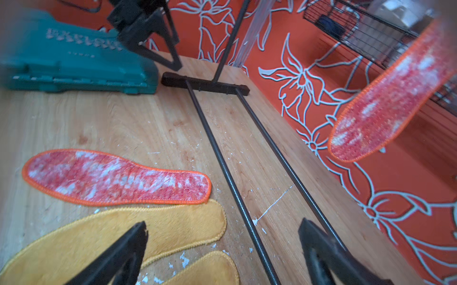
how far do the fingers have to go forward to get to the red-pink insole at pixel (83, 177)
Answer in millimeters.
~109 mm.
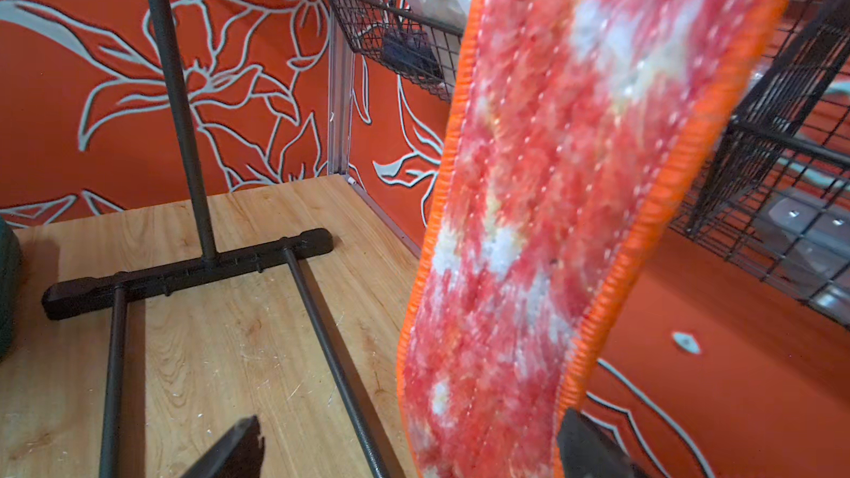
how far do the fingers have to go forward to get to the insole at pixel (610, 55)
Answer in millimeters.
~48 mm.
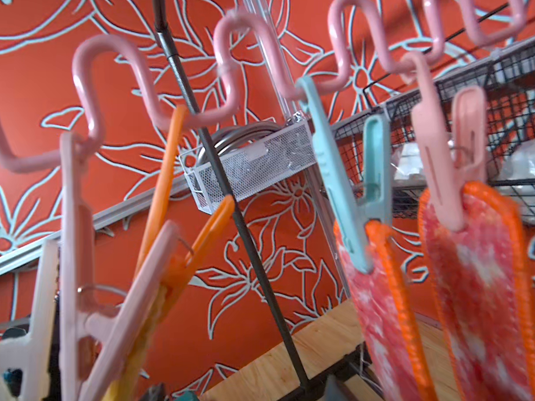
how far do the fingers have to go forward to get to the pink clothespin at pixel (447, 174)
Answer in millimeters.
~53 mm.
